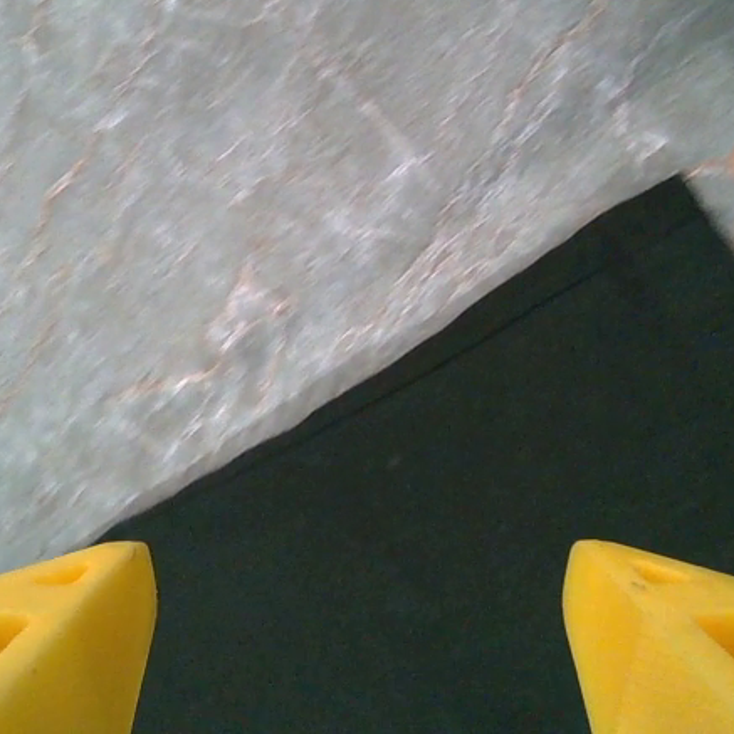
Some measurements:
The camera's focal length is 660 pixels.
The Euclidean distance from the gripper fingertips to the black cloth at (484, 482) is 3.6 in.
